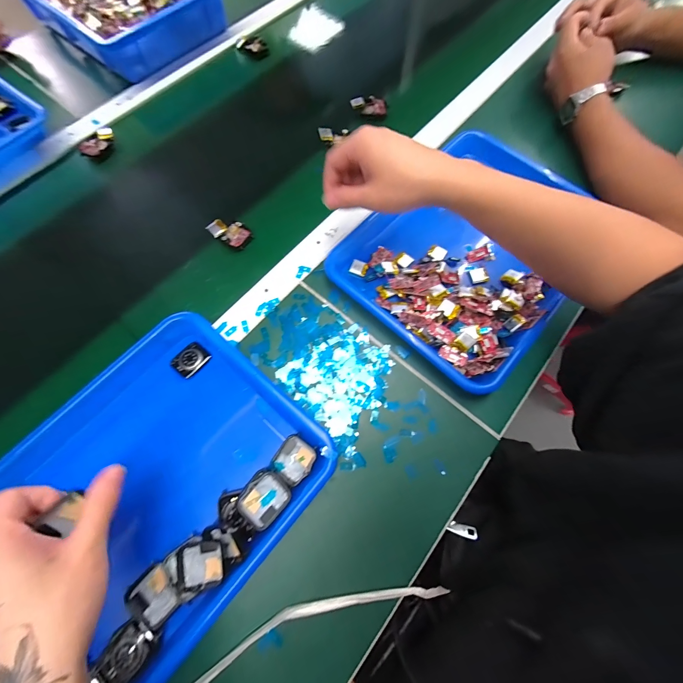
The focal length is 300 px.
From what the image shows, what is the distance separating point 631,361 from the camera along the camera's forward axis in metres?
0.240

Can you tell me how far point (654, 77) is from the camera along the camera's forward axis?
0.602 metres

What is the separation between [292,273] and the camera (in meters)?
0.386

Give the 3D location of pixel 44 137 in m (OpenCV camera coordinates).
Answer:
(-0.447, -0.306, 0.444)

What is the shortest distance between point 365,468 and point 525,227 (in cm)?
28.4

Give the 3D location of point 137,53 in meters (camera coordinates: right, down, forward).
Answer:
(-0.327, -0.463, 0.474)

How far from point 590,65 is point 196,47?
63.0 cm

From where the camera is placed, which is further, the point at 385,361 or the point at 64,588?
the point at 385,361

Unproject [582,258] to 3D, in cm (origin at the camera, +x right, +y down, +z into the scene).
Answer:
(21.6, -7.5, 26.5)

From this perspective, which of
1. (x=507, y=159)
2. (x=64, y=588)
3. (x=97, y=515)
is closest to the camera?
(x=64, y=588)

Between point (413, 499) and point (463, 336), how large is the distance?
0.608ft

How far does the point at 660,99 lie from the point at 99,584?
1114 millimetres

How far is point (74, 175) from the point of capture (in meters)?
0.472

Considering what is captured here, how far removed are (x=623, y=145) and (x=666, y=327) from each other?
33.7cm

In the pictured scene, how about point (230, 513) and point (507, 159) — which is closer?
point (230, 513)

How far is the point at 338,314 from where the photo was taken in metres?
0.371

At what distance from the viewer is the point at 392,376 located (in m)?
0.345

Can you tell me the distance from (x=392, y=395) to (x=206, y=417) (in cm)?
25.6

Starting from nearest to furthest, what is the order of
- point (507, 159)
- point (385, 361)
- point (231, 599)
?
1. point (231, 599)
2. point (385, 361)
3. point (507, 159)

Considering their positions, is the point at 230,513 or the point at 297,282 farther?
the point at 297,282

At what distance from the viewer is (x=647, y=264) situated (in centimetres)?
24.1

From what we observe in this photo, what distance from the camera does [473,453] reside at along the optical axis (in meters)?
0.322

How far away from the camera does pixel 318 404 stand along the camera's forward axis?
332 millimetres
